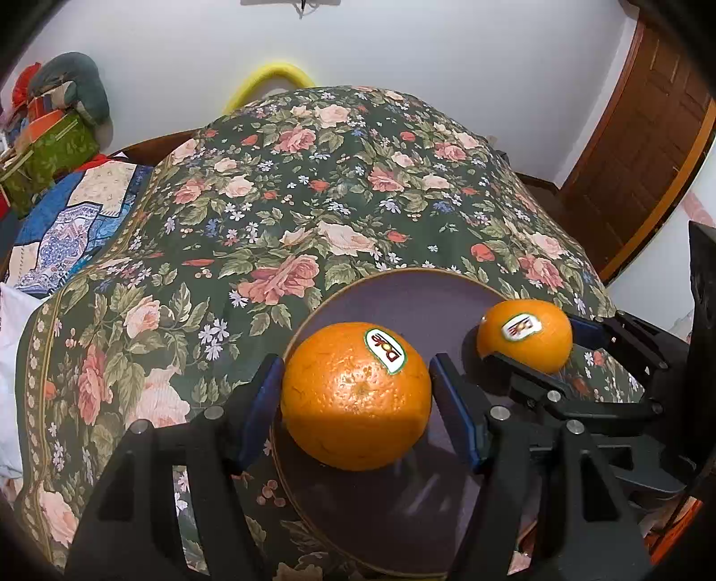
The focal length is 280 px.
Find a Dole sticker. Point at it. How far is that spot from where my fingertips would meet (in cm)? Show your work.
Where the fingertips would meet: pixel (358, 359), depth ≈ 13.1 cm
Dole sticker: pixel (385, 351), depth ≈ 10.2 cm
Ahead = object depth − fingertip depth = 10.2 − 13.1 = -2.9 cm
Right of the fingertips ≈ 1.0 cm
Down from the fingertips ≈ -1.1 cm
Distance = √(ahead² + right² + down²) = √((-2.9)² + 1.0² + (-1.1)²) = 3.3 cm
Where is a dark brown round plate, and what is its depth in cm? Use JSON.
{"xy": [402, 291], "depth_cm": 17.8}
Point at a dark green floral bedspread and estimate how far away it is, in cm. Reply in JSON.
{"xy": [313, 201], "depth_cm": 29.2}
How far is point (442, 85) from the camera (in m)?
1.07
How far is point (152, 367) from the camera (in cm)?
12.3
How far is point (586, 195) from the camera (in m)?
1.39
